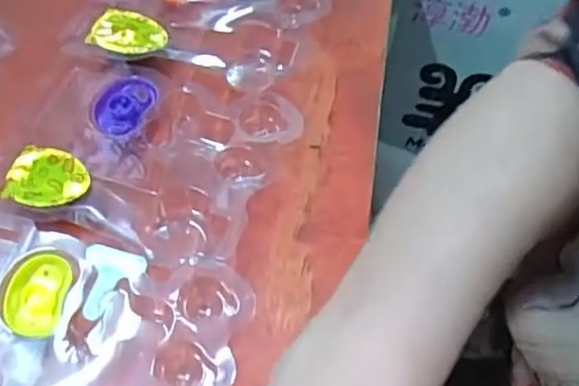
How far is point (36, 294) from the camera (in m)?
0.344
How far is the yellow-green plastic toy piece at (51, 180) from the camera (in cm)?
38.0
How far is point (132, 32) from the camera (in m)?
0.436
